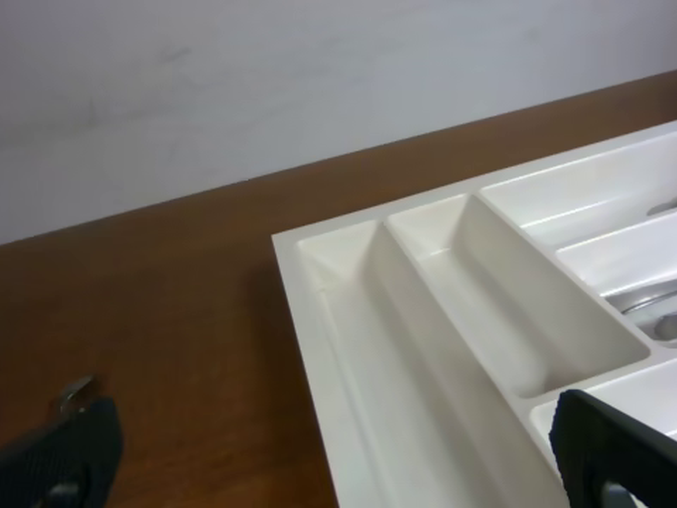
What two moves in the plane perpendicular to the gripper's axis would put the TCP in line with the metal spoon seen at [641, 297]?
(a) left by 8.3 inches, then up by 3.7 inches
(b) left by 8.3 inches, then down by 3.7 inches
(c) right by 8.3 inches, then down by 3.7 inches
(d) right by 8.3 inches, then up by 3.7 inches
c
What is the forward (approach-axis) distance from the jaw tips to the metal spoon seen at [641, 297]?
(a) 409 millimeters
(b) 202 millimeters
b
